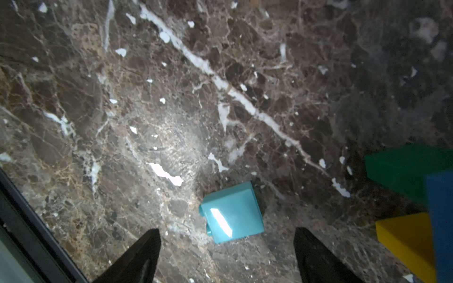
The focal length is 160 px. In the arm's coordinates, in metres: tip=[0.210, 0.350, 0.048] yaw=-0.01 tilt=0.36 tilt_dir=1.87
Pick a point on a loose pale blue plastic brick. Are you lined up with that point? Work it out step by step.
Loose pale blue plastic brick: at (232, 211)
Where the gripper would land: (227, 218)
Gap right in the picture ~ 0.003 m
Gap up in the picture ~ 0.005 m
Picture right, in the arm's axes = (cos(yaw), sin(yaw)) = (cos(-0.01), sin(-0.01)) = (1.000, -0.010)
Picture up, in the arm's axes = (-sin(yaw), cos(yaw)) = (0.010, 1.000)
Move = gap right * picture right + gap up * picture up = 0.003 * (1.000, -0.010) + 0.005 * (0.010, 1.000) = (0.003, 0.005) m
Target = tip + move = (0.210, 0.350) + (0.003, 0.005) = (0.213, 0.355) m
Length of the move = sqrt(0.003**2 + 0.005**2) = 0.006 m
Lined up (within 0.02 m)? 0.006 < 0.02, so yes
